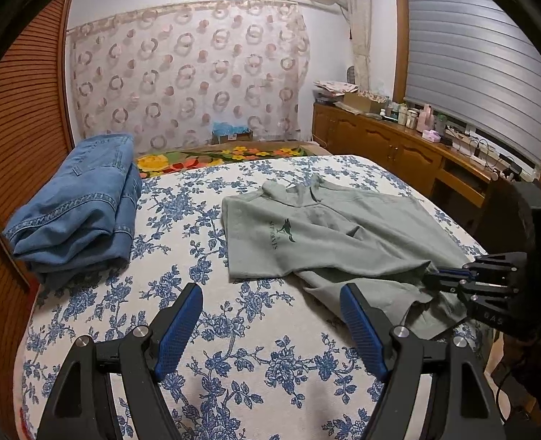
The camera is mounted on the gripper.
what is distance between the spot at (339, 392) and the spot at (250, 245)
Use centimeters.
Answer:
17.0
what is distance between the spot at (301, 220) and the spot at (113, 268)
Use centimeters.
Answer:
22.8
what is distance between the spot at (144, 262) and the spot at (229, 362)
Use centimeters.
Answer:
14.3
The spot at (308, 236) — depth in centimeters?
Answer:
24.3
Of the spot at (229, 362) and the spot at (301, 220), which one is farther from the camera?
Answer:
spot at (301, 220)
Is the spot at (339, 392) or is the spot at (144, 262) the farther one from the camera?
Answer:
spot at (144, 262)
